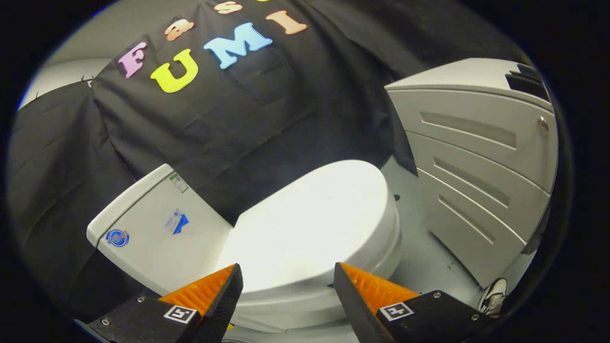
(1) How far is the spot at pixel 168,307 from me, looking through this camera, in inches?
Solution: approx. 2.0 inches
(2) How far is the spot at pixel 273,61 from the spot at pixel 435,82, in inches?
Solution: approx. 37.2 inches
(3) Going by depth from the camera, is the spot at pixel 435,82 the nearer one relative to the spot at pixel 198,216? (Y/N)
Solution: Y
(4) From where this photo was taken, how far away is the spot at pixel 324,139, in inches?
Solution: approx. 41.0 inches
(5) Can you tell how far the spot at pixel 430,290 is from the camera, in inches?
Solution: approx. 14.3 inches
